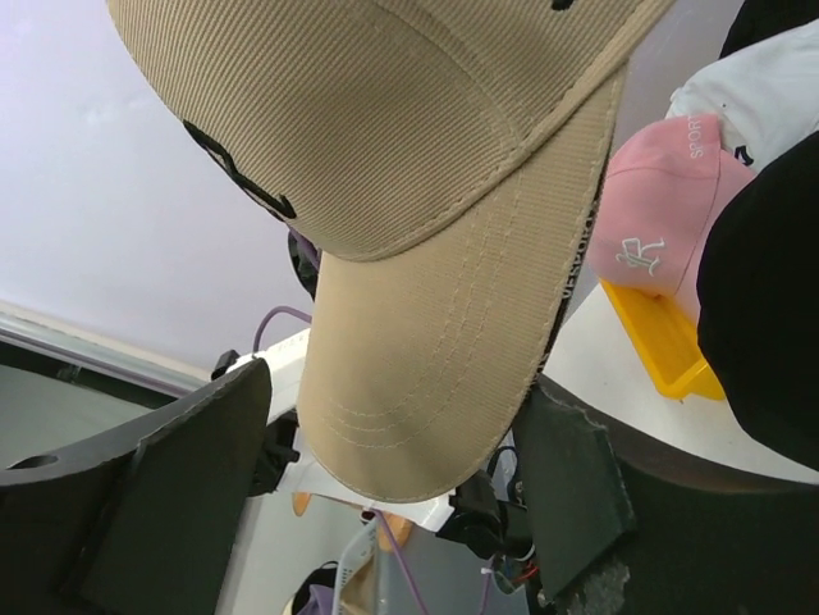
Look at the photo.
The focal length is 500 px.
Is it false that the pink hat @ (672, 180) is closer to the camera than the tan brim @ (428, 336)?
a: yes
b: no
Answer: a
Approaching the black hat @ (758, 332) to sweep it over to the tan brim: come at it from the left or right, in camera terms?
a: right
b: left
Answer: a
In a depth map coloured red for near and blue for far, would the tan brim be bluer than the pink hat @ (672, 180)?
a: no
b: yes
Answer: a
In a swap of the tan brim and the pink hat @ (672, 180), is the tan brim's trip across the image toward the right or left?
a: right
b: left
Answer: a
